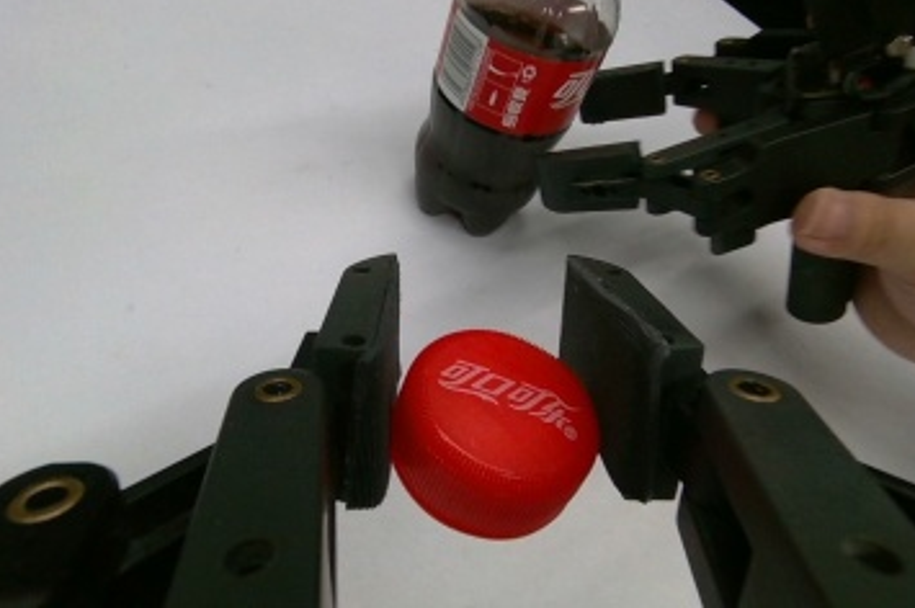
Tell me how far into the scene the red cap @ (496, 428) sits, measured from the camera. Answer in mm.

84 millimetres.

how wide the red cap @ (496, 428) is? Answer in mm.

31 millimetres.

